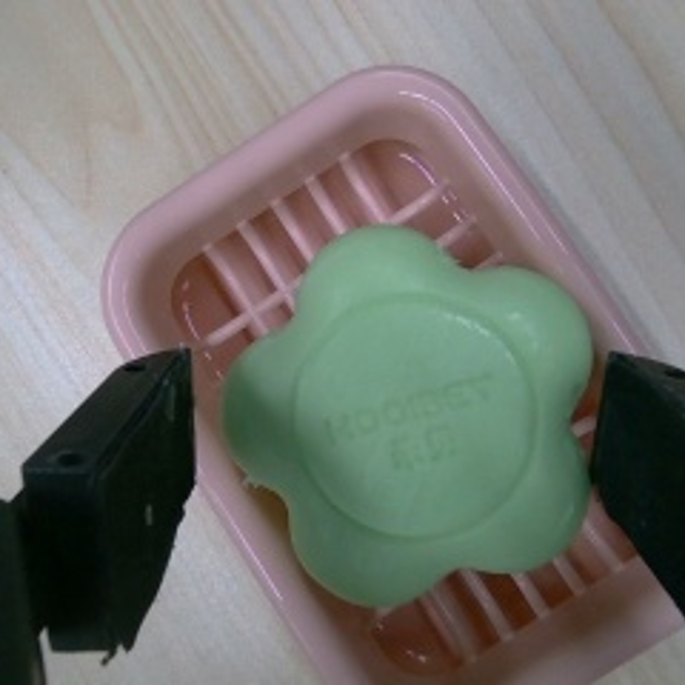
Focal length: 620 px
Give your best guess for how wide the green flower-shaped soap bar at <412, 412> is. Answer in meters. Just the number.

0.056

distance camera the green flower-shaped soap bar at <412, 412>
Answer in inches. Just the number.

3.9

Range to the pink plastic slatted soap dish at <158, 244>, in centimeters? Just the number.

12.4

